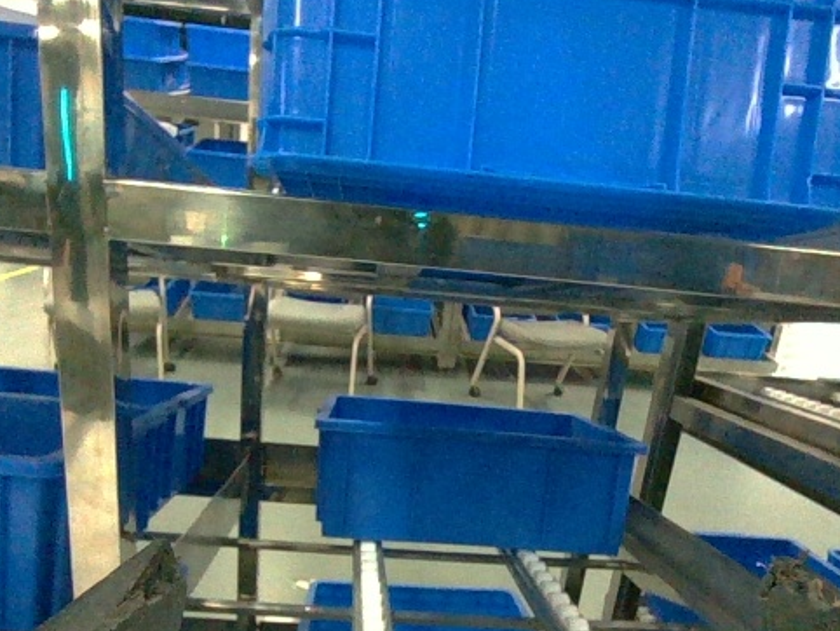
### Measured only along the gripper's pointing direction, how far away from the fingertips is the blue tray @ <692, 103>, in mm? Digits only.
416

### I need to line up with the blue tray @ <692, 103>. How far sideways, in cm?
16.6 right

